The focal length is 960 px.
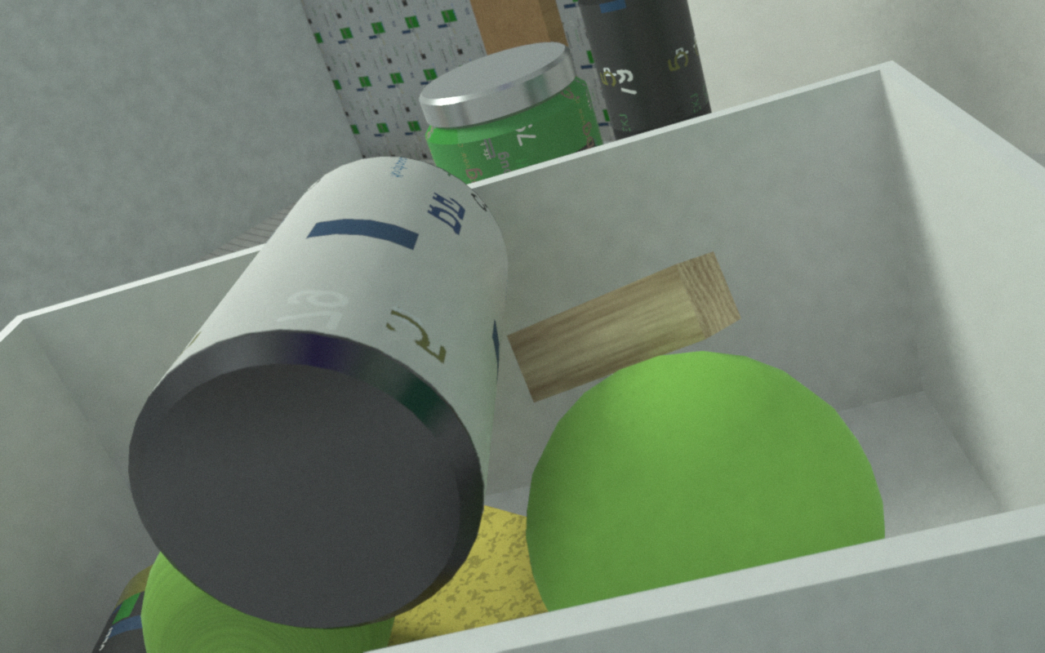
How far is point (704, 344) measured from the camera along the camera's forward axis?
1.084 ft

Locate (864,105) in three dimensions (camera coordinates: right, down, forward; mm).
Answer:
(103, -67, 291)

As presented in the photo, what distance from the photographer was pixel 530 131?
43.4 centimetres

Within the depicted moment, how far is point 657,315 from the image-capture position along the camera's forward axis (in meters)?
0.22

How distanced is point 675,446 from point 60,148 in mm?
3797

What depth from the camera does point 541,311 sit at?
1.067ft

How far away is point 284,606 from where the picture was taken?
7.31 inches

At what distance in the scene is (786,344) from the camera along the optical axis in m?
0.33

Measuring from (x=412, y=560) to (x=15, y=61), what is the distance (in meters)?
3.77

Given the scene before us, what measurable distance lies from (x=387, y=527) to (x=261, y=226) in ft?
13.40

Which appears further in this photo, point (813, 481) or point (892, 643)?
point (813, 481)

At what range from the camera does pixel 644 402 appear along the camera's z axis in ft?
0.64

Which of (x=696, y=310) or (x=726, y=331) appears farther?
(x=726, y=331)

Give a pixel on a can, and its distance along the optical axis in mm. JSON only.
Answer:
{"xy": [335, 406], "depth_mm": 166}

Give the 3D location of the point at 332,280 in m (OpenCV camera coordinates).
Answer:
(-0.037, -0.009, 0.186)

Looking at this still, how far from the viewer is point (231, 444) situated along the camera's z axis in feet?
0.56

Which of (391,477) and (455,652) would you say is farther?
(391,477)

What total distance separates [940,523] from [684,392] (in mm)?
134
